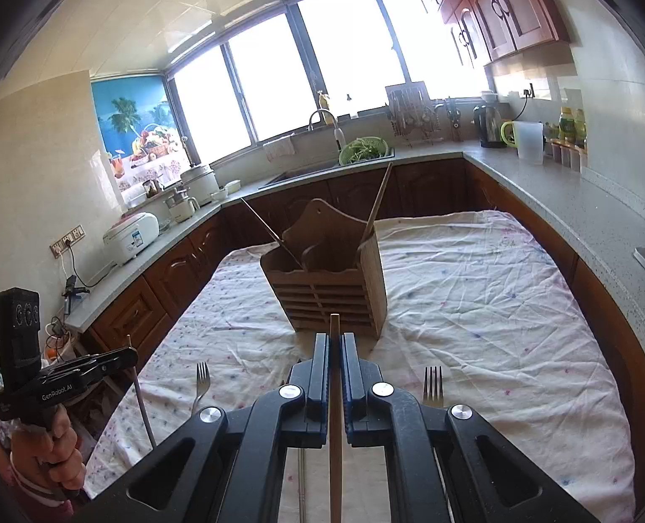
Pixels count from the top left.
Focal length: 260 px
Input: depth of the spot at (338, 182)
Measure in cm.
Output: Approximately 128.4 centimetres.
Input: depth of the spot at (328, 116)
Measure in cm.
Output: Approximately 158.5 centimetres.
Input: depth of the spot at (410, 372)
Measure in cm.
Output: Approximately 27.6 centimetres.
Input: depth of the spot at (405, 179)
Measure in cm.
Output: Approximately 118.8 centimetres.
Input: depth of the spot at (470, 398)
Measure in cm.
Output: Approximately 21.6 centimetres.
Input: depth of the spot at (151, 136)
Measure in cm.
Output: Approximately 165.1 centimetres.
